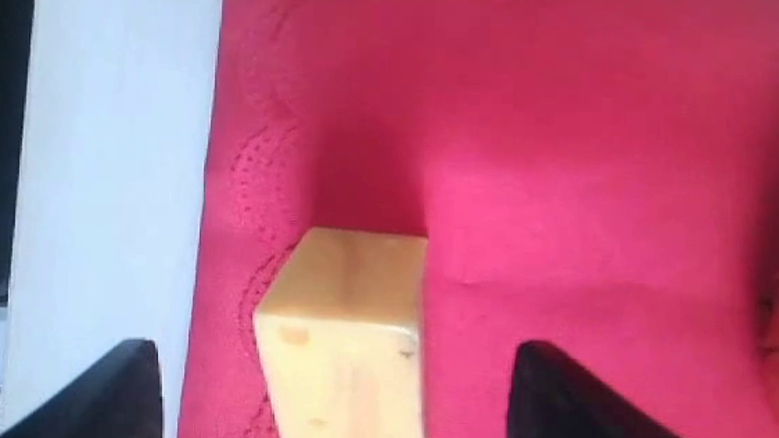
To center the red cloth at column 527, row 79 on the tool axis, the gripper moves 5.0cm right and 4.0cm up.
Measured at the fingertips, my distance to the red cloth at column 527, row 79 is 9.9cm.
